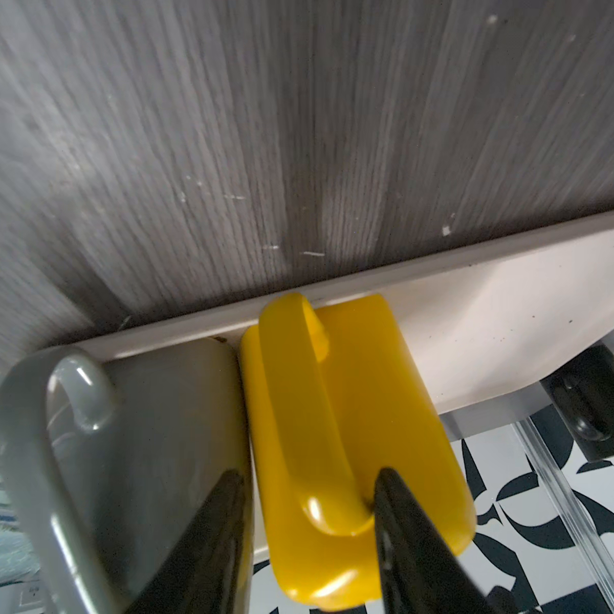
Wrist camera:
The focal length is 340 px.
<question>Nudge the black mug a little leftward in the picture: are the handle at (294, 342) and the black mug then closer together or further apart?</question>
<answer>Closer together.</answer>
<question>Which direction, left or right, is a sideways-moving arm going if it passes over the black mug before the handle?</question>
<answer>Left.</answer>
